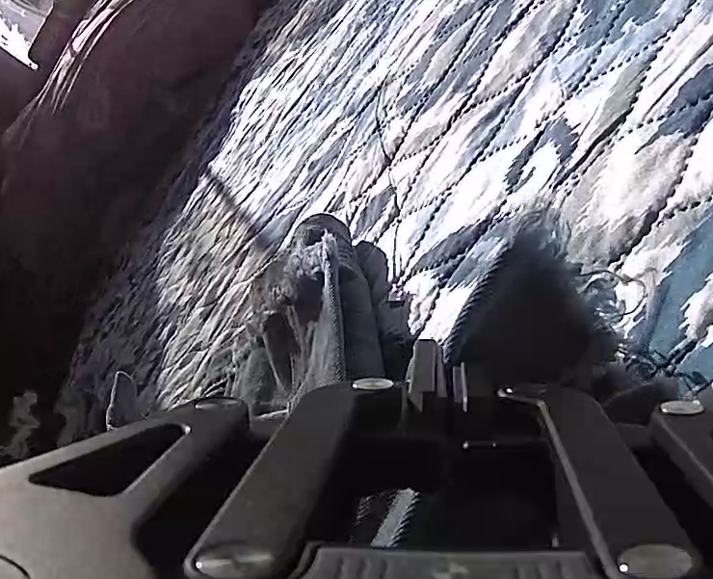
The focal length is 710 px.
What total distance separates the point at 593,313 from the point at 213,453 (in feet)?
0.504

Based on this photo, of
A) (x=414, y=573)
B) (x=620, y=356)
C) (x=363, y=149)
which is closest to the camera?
(x=414, y=573)

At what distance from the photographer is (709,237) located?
7.11 inches

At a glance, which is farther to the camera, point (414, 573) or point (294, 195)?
point (294, 195)

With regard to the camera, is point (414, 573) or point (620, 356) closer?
point (414, 573)

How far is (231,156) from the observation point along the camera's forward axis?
0.811 metres

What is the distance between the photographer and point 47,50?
1720 mm

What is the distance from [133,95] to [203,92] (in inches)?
5.12

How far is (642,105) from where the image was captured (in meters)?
0.230

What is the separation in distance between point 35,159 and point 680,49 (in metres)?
1.315

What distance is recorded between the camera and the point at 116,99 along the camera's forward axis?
4.000ft

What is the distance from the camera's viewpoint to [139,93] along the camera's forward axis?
4.000 ft

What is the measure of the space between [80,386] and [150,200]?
1.316 ft

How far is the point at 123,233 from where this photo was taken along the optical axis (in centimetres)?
135.9

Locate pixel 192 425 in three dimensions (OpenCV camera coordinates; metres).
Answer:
(-0.020, 0.017, 0.087)

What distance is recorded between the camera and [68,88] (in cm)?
126.2

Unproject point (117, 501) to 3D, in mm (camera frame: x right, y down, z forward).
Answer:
(-25, 22, 69)

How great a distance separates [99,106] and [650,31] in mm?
1164

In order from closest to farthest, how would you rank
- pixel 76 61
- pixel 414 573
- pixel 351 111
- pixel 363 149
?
1. pixel 414 573
2. pixel 363 149
3. pixel 351 111
4. pixel 76 61

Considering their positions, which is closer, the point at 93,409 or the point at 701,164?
the point at 701,164

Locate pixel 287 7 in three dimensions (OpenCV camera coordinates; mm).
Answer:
(-117, -446, 1086)

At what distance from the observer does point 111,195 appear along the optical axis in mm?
1329

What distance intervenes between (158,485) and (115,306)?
1014mm
